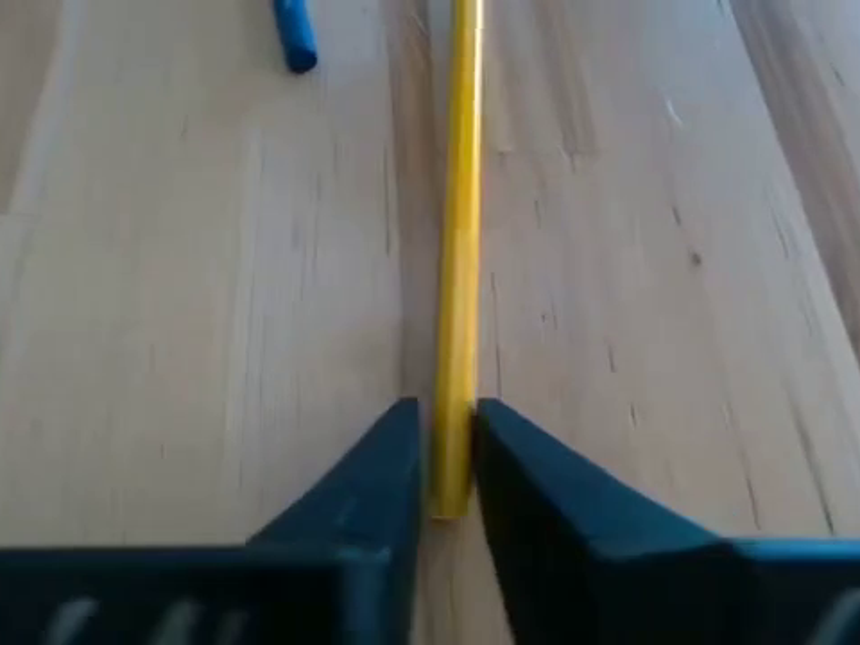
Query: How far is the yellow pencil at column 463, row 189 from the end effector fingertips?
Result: 4.5 cm.
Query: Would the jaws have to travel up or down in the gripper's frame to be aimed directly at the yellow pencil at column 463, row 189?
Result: Up.
